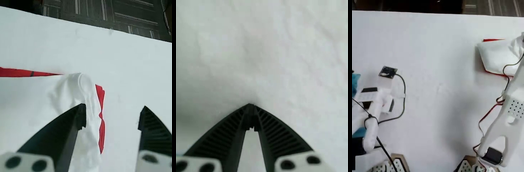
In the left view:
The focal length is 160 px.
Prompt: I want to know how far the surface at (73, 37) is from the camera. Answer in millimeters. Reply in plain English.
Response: In camera coordinates, the surface at (73, 37) has a depth of 313 mm.

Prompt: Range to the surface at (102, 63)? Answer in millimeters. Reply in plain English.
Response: Along the camera's viewing axis, the surface at (102, 63) is 315 mm out.

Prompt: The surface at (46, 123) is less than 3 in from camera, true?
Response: no

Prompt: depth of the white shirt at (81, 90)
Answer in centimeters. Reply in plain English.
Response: The distance between the lens and the white shirt at (81, 90) is 22.8 cm.

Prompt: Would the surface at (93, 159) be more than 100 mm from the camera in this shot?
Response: yes

